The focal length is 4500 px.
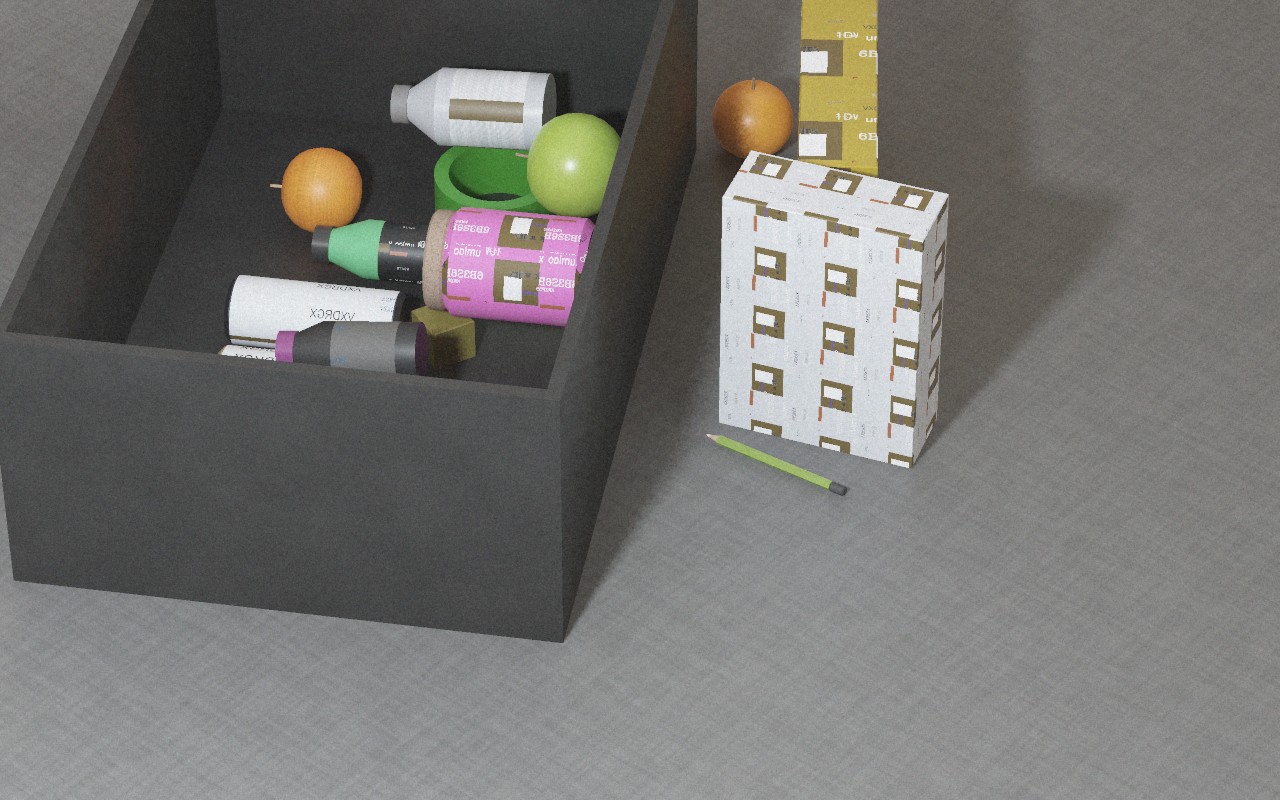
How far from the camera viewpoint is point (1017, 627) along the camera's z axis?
318.4cm

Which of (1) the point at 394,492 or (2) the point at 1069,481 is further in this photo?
(2) the point at 1069,481

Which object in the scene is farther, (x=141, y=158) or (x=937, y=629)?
(x=141, y=158)

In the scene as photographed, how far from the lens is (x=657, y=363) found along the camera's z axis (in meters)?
3.416

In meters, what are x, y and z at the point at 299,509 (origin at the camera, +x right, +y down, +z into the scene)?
(-0.237, 0.076, 3.133)

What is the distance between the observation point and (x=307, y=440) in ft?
10.143

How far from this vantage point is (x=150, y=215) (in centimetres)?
346.5

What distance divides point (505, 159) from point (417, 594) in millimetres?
514

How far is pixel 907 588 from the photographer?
3.216 meters

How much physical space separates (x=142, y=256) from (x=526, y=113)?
317 mm

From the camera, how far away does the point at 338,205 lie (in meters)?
3.498

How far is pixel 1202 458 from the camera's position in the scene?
3.329 meters

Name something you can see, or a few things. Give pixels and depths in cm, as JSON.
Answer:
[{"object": "jar", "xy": [504, 264], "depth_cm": 333.7}]

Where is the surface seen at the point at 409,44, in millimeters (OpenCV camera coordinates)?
(-184, -284, 3598)

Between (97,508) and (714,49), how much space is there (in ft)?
2.674

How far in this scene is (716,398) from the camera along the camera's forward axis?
338.3cm

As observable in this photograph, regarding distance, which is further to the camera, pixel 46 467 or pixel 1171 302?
pixel 1171 302

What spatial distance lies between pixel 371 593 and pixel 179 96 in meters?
0.537
